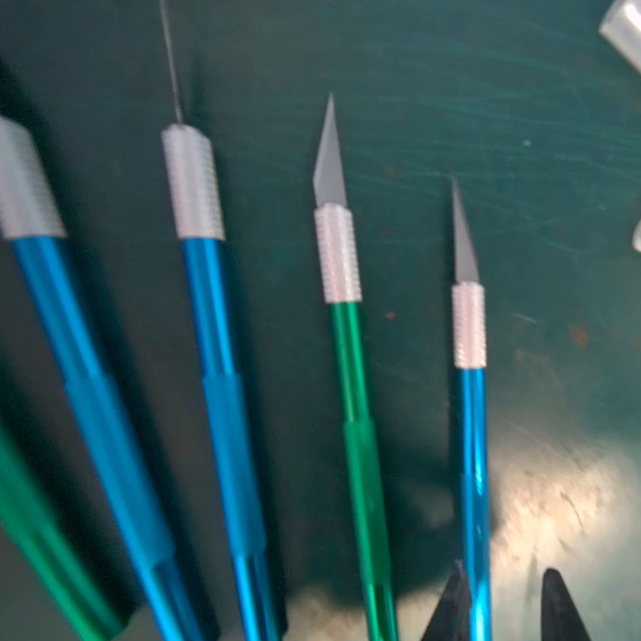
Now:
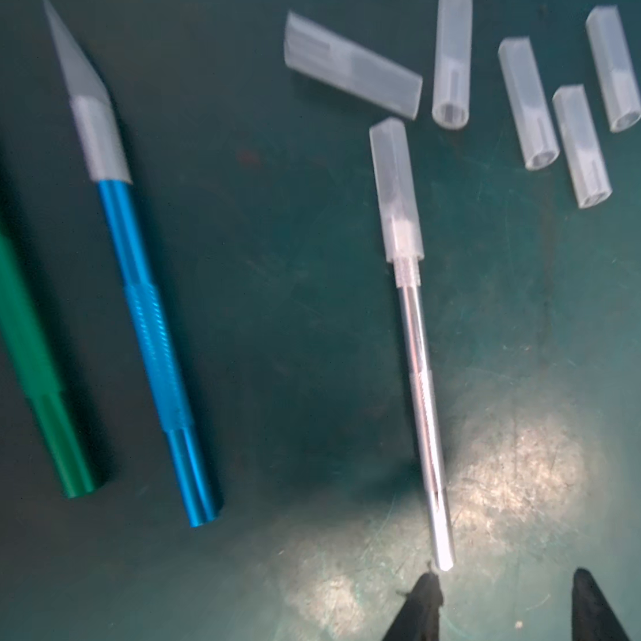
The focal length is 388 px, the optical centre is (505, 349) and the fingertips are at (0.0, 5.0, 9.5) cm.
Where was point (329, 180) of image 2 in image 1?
out of view
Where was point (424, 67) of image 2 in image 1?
out of view
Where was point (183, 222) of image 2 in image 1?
[513, 403]
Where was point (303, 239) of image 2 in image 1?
[610, 421]
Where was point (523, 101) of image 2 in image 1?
out of view
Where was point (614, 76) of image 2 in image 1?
out of view
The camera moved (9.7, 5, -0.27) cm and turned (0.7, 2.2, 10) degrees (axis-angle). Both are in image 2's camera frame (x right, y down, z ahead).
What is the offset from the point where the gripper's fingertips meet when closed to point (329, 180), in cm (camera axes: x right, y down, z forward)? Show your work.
Same point in image 1: out of view, so can't triangulate
Estimated depth ~ 12.6 cm
Right of the camera ~ -5.8 cm
Down from the camera ~ -5.2 cm
From the fingertips = (right, down, depth) - fingertips = (-5.8, -5.2, 12.6) - (0.0, 5.0, 9.5) = (-5.8, -10.2, 3.1) cm
Between the fingers? no
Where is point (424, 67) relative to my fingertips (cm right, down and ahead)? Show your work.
Same point in image 1: out of view, so can't triangulate
Estimated depth ~ 13.4 cm
Right of the camera ~ -2.8 cm
Down from the camera ~ -9.2 cm
From the fingertips = (right, down, depth) - fingertips = (-2.8, -9.2, 13.4) - (0.0, 5.0, 9.5) = (-2.8, -14.2, 3.9) cm
Between the fingers? no
